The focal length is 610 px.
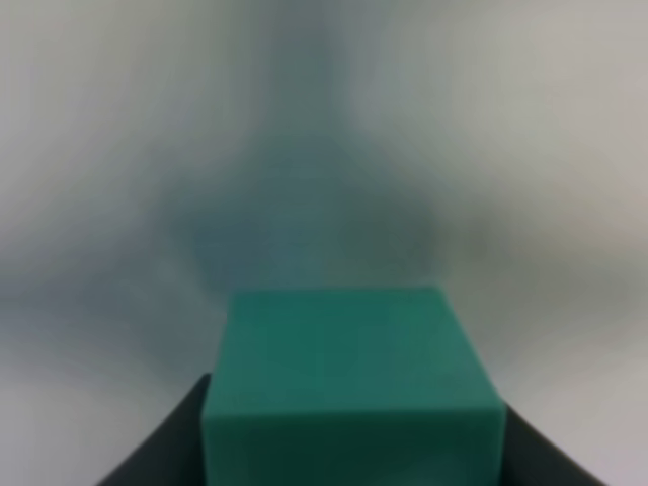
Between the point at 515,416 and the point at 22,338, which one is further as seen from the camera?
the point at 22,338

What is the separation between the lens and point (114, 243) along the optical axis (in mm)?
126

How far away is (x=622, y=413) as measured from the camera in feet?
0.475

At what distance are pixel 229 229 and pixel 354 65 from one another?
0.041 meters

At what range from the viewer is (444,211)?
12.7 centimetres

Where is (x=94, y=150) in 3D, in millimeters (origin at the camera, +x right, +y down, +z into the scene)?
(-45, -19, 120)

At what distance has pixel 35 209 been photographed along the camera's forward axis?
12.3 cm

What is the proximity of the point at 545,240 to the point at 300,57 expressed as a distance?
0.063 meters

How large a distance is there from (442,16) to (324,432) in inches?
3.02

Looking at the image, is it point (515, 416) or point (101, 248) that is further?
point (101, 248)

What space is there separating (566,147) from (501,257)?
1.01 inches

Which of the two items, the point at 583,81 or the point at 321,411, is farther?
the point at 583,81

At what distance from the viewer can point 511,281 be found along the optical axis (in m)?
0.133

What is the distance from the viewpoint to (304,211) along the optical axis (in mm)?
126

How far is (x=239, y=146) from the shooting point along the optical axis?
0.120 m

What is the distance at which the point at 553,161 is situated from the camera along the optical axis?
12.4cm

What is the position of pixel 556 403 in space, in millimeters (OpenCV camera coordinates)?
(52, 36, 143)
